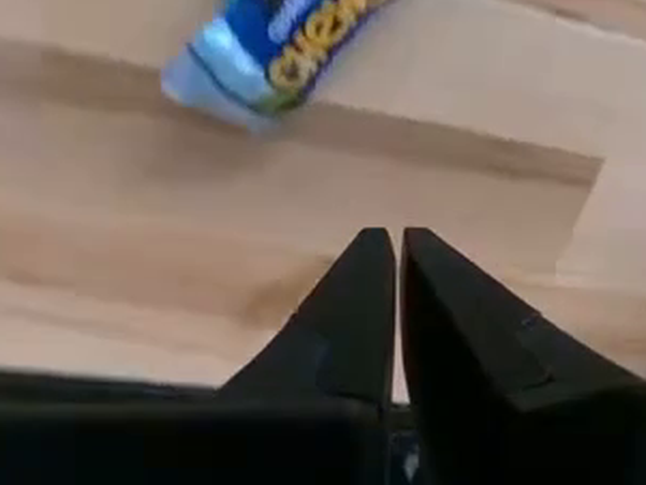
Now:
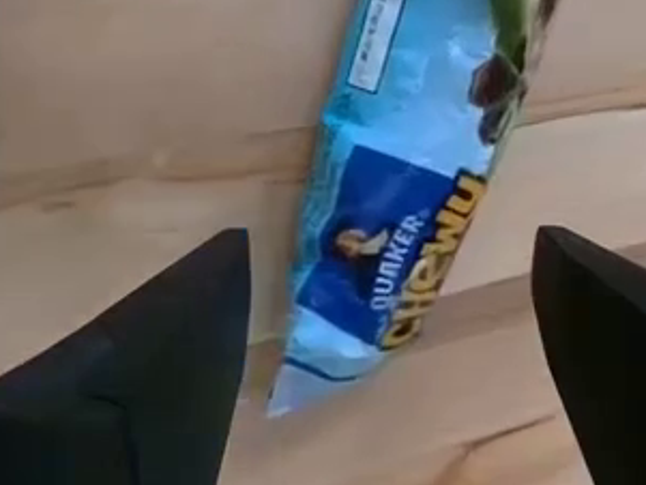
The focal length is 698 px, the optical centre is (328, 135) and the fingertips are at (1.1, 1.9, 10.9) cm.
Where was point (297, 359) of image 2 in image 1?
[198, 52]
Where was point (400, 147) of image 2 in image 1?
out of view
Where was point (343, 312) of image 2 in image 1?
[246, 30]
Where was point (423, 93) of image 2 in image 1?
out of view
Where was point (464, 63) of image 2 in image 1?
out of view
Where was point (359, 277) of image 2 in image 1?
[266, 6]
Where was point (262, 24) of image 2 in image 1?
out of view
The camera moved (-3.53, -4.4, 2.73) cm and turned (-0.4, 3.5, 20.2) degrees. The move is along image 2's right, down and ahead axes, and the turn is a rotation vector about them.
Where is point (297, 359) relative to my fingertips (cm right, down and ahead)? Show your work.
Same point in image 1: (198, 52)
Lens distortion: small
Corrected for the turn = (198, 52) rotated by (0.4, -3.5, -20.2) degrees = (132, 104)
Disparity in y = 104 - 359 = -255 px
Pixels from centre = 104 - 135 = -31 px
Depth = (focal length * move down - pixels from centre * move ahead) / disparity = (698 * (-4.4) - (-31) * 2.73) / (-255) = (-3071.2 - (-84.63)) / (-255) = -2986.57 / (-255) = 11.7 cm
Right of the camera = (x - centre x) * depth / focal length = (297 - 328) * 11.7 / 698 = -0.5 cm
Down from the camera = (y - centre y) * depth / focal length = (359 - 135) * 11.7 / 698 = 3.8 cm
From the fingertips = (right, down, depth) - fingertips = (-0.5, 3.8, 11.7) - (1.1, 1.9, 10.9) = (-1.6, 1.9, 0.8) cm
Is that point where the fingertips would close? no
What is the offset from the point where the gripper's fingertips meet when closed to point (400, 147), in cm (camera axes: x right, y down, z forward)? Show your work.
Same point in image 1: out of view, so can't triangulate
Depth by eye ≈ 11.8 cm
Right of the camera = (x - centre x) * depth / focal length = (400 - 328) * 11.8 / 698 = 1.2 cm
Down from the camera = (y - centre y) * depth / focal length = (147 - 135) * 11.8 / 698 = 0.2 cm
From the fingertips = (right, down, depth) - fingertips = (1.2, 0.2, 11.8) - (1.1, 1.9, 10.9) = (0.1, -1.7, 0.9) cm
Is that point where the fingertips would close? maybe
